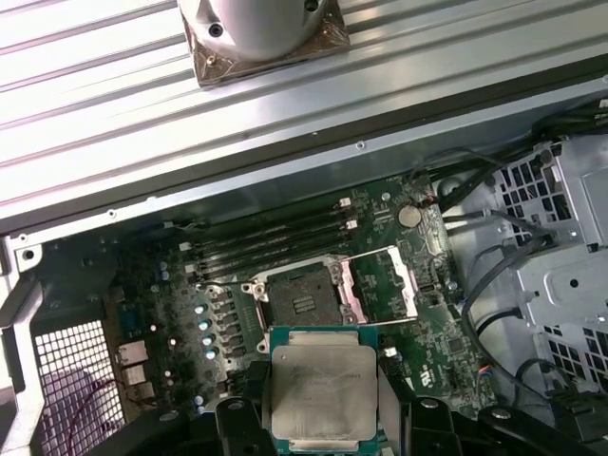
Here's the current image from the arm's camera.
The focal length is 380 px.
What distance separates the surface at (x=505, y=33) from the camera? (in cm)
37.4
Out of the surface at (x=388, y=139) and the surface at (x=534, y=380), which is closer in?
surface at (x=388, y=139)
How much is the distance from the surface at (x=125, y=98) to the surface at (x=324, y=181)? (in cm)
23.6
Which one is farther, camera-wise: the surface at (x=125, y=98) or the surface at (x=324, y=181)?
surface at (x=125, y=98)
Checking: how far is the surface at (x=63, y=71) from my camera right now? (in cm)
38.7
